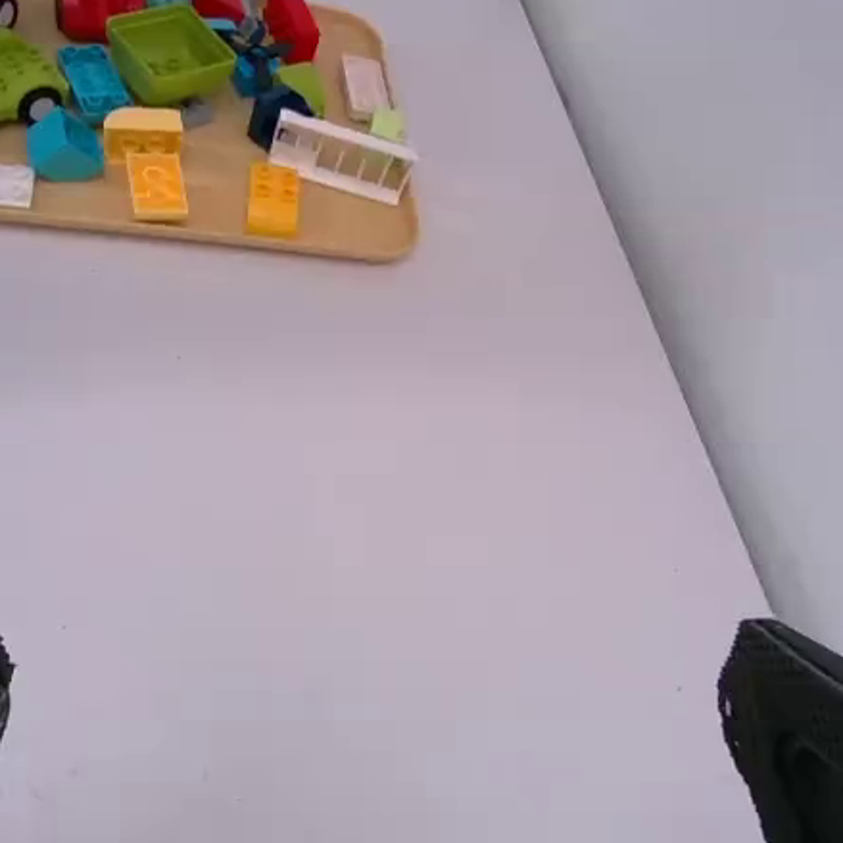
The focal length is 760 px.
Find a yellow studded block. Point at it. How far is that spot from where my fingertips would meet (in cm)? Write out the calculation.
Where the fingertips would meet: at (372, 667), depth ≈ 9.5 cm
Yellow studded block: at (273, 210), depth ≈ 47.6 cm
Ahead = object depth - fingertip depth = 47.6 - 9.5 = 38.1 cm
Right of the fingertips ≈ -6.0 cm
Down from the fingertips ≈ -14.9 cm
Distance = √(ahead² + right² + down²) = √(38.1² + (-6.0)² + (-14.9)²) = 41.3 cm
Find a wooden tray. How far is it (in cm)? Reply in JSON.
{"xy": [340, 227], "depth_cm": 51.2}
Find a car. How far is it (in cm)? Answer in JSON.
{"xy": [4, 79], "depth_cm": 45.8}
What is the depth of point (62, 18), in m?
0.51
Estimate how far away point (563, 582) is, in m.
0.42
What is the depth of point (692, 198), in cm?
56.7
